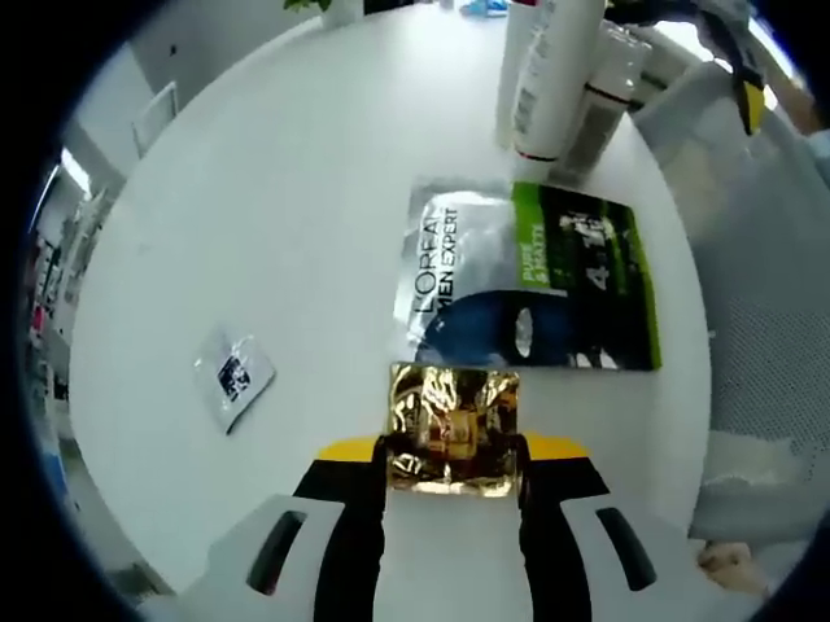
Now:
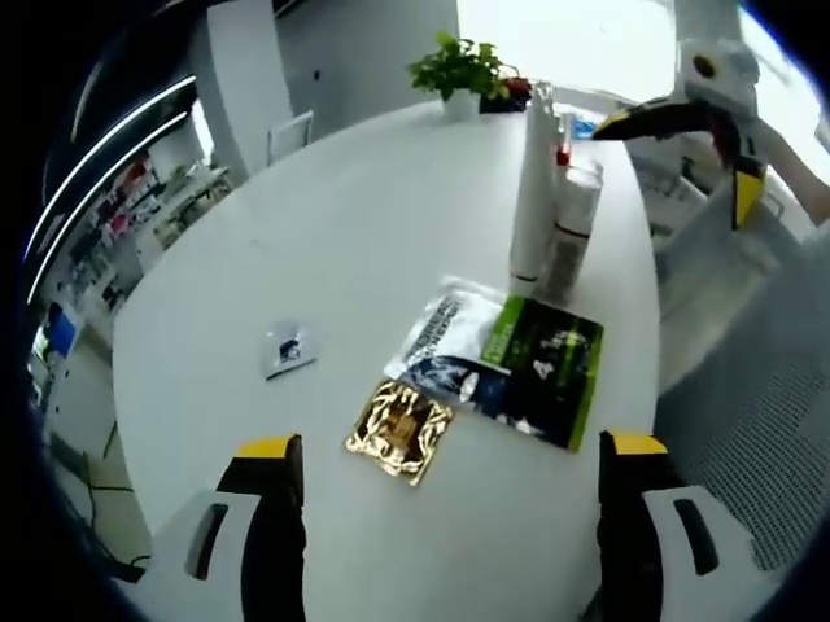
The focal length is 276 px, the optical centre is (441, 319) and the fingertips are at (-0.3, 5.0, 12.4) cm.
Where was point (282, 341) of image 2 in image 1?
[219, 368]
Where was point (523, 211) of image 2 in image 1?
[557, 68]
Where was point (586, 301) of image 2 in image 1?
[604, 179]
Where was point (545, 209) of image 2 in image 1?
[582, 66]
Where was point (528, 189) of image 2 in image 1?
[567, 41]
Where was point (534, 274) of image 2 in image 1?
[556, 151]
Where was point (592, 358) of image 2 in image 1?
[636, 250]
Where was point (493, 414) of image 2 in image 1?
[565, 357]
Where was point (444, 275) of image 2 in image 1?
[409, 178]
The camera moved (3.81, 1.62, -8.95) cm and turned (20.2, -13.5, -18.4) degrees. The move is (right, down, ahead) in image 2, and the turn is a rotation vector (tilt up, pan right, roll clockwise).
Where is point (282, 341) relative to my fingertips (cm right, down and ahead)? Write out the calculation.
Match in image 1: (219, 368)
Lens distortion: too large to triangulate
Depth ≈ 24.2 cm
Right of the camera ≈ -15.9 cm
Down from the camera ≈ 2.2 cm
From the fingertips = (right, down, depth) - fingertips = (-15.9, 2.2, 24.2) - (-0.3, 5.0, 12.4) = (-15.6, -2.8, 11.8) cm
Would the fingertips close on that exact spot? no
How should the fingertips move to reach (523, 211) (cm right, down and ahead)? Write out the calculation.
Match in image 1: (557, 68)
Lens distortion: too large to triangulate
Depth ≈ 17.5 cm
Right of the camera ≈ 5.7 cm
Down from the camera ≈ -7.5 cm
From the fingertips = (right, down, depth) - fingertips = (5.7, -7.5, 17.5) - (-0.3, 5.0, 12.4) = (6.0, -12.5, 5.1) cm
Would the fingertips close on that exact spot? no
